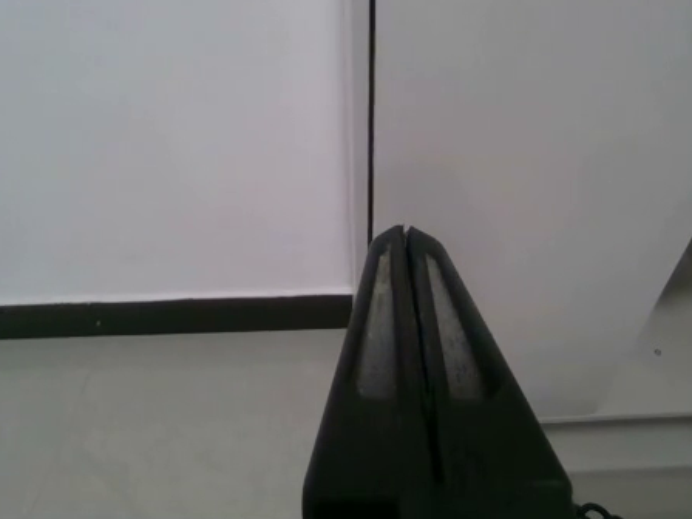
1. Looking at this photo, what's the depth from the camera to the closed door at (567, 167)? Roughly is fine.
Roughly 37 centimeters.
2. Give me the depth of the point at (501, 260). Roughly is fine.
Roughly 43 centimeters.
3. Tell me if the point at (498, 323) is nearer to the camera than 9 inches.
No.
